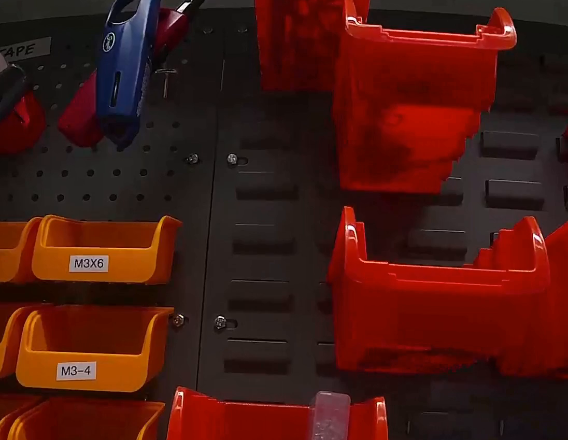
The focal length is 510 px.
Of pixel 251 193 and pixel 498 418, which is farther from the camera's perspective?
pixel 251 193

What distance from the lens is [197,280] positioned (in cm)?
41.9

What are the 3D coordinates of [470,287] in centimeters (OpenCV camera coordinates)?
(9.3, 3.1, 24.7)

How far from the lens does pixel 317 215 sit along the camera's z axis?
0.44 m

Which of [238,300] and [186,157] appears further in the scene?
[186,157]

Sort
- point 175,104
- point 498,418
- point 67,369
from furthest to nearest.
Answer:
point 175,104 > point 498,418 > point 67,369

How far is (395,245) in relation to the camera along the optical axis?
430 millimetres

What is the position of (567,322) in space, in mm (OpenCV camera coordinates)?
(162, 54, 278)

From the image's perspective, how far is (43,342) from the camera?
0.34 m

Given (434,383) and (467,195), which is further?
(467,195)

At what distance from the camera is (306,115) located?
19.25 inches

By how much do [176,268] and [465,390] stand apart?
0.26 metres

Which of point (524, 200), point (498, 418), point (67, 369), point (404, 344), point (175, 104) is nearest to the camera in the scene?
point (404, 344)

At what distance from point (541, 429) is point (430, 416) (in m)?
0.09

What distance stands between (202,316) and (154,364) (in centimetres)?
8.5

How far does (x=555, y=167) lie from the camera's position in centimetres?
46.5

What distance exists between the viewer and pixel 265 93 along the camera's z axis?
0.50 metres

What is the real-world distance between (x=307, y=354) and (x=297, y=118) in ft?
0.72

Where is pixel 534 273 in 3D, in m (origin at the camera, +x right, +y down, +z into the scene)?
(0.126, 0.024, 0.250)

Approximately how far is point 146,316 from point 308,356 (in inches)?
5.14

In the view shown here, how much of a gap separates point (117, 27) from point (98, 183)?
14.1cm

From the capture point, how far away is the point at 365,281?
0.817 feet

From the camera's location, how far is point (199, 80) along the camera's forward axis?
0.51 meters
